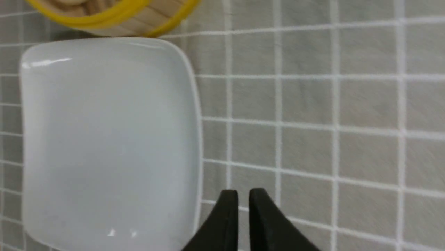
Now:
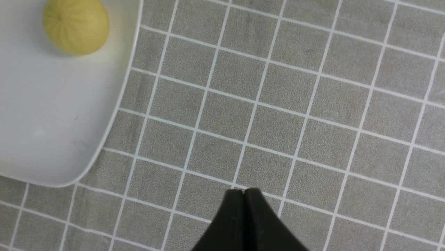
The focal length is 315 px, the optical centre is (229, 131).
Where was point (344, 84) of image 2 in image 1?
[436, 136]
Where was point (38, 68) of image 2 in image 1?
[132, 177]
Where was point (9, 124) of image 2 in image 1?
[120, 228]
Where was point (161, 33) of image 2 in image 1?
[223, 120]
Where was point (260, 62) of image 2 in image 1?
[328, 132]
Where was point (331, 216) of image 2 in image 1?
out of view
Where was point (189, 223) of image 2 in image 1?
out of view
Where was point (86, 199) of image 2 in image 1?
out of view
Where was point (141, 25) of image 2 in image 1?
[205, 119]
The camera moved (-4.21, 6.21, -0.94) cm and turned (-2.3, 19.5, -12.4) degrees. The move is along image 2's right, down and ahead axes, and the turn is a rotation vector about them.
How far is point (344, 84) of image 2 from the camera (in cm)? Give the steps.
Same point in image 1: (436, 136)
Lens distortion: small
With the camera's turn undone = (436, 136) rotated by (2.3, -19.5, 12.4) degrees = (303, 151)
Shift in y = 151 - 84 = 67 px
Pixels from centre = 151 - 131 = 20 px
Depth = (focal length · move down - pixels from centre · move ahead) / shift = (315 · 6.21 - 20 · (-0.94)) / 67 = (1956.15 - (-18.8)) / 67 = 1974.95 / 67 = 29.5 cm
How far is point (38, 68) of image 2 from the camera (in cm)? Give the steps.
Same point in image 1: (132, 177)
Lens distortion: small
With the camera's turn undone = (132, 177) rotated by (2.3, -19.5, 12.4) degrees = (-12, 133)
Shift in y = 133 - 68 = 65 px
Pixels from centre = 133 - 131 = 2 px
Depth = (focal length · move down - pixels from centre · move ahead) / shift = (315 · 6.21 - 2 · (-0.94)) / 65 = (1956.15 - (-1.88)) / 65 = 1958.03 / 65 = 30.1 cm
